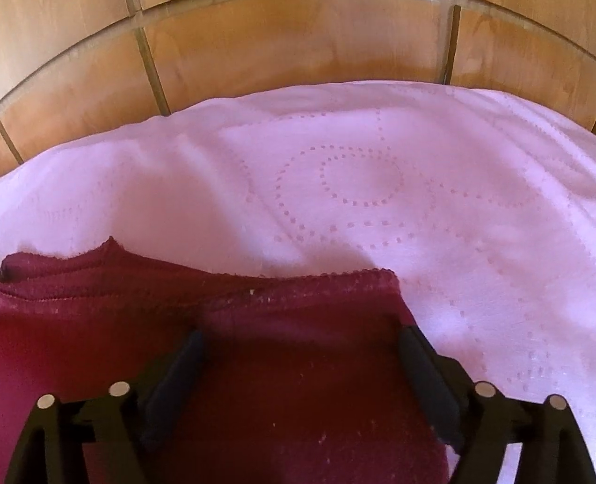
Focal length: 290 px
The distance between the lens and the pink bedspread at (464, 201) is 6.9 in.
In camera coordinates, pixel (174, 184) has a depth of 7.8 in.
The distance of the pink bedspread at (464, 201) from the garment at (291, 435) is about 7.0 in.
distance from pixel (82, 324) to pixel (174, 184) is roughly 4.7 in
